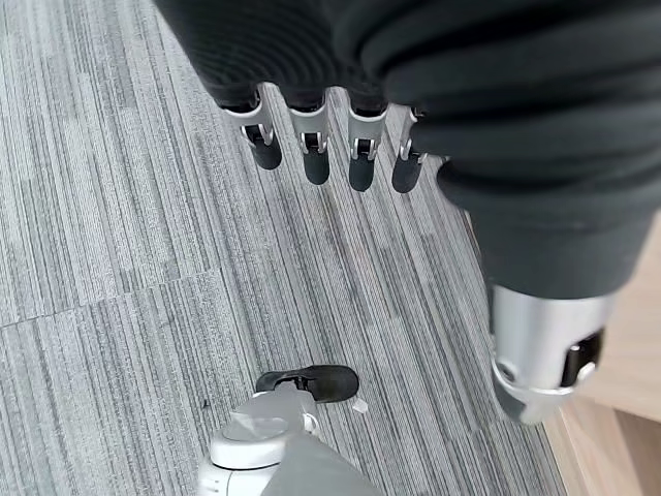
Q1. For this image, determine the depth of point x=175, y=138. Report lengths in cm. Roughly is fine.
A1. 63cm.

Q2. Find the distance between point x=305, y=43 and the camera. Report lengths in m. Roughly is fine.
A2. 0.07m.

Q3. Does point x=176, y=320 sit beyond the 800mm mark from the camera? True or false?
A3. False.

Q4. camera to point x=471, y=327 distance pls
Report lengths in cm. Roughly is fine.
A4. 66cm.

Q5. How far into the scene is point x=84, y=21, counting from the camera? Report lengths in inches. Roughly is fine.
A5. 25in.

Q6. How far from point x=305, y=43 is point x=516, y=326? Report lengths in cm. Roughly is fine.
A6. 7cm.

